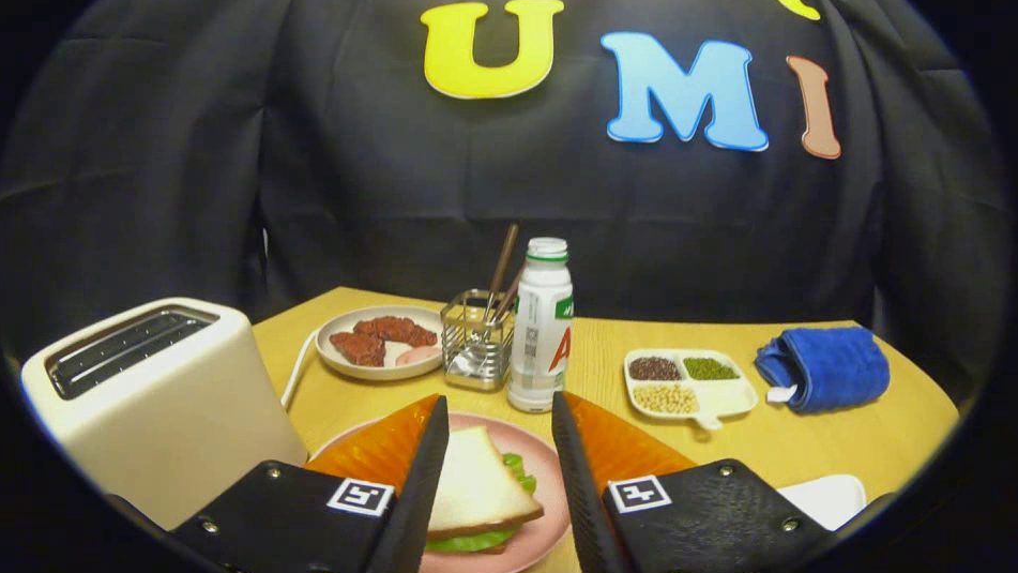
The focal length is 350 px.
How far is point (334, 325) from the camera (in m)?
0.48
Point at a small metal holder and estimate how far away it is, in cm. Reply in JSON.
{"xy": [473, 335], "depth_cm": 39.1}
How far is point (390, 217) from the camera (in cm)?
70.9
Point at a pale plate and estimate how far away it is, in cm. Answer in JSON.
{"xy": [425, 317], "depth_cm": 55.6}
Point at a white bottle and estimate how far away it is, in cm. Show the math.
Location: (544, 312)
Edges: (515, 322), (570, 327)
Apparent size = √((570 - 515)² + (327 - 322)²) = 55 px
Actual size ≈ 5.2 cm
Distance from the camera = focal length × actual size / apparent size = 350 × 5.2 / 55 = 33.1 cm
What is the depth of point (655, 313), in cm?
68.1
